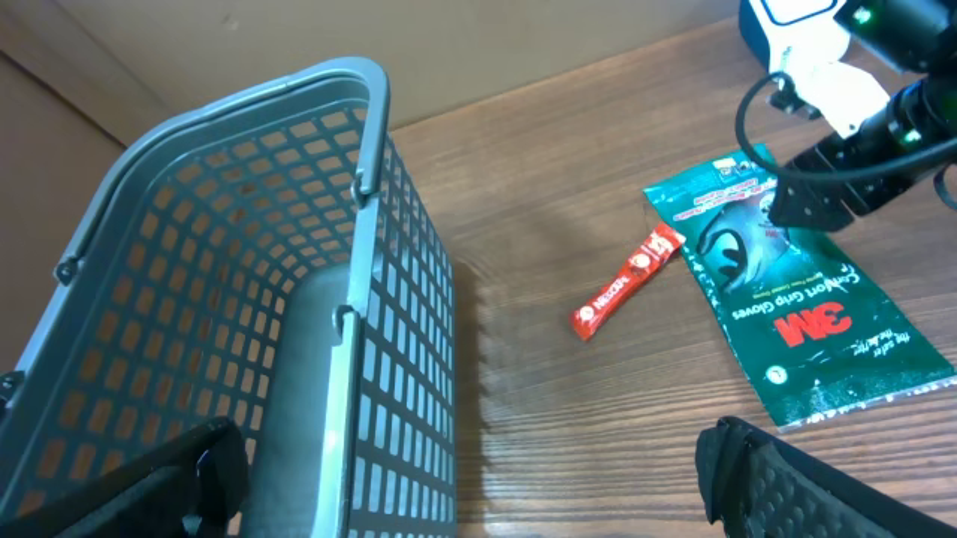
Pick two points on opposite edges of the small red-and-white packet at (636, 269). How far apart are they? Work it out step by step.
Real span ≈ 15.5 cm
Edge pixels: (576, 332), (675, 230)
Apparent span = √((675 − 576)² + (332 − 230)²) = 142 px
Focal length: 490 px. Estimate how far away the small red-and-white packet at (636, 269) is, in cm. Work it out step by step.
Depth = focal length × real span / apparent span = 490 × 15.5 / 142 = 53.5 cm
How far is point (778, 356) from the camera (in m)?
0.431
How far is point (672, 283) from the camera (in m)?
0.513
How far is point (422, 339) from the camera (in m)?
0.409
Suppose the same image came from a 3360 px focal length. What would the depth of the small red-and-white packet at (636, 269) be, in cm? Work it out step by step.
Depth = focal length × real span / apparent span = 3360 × 15.5 / 142 = 366.8 cm
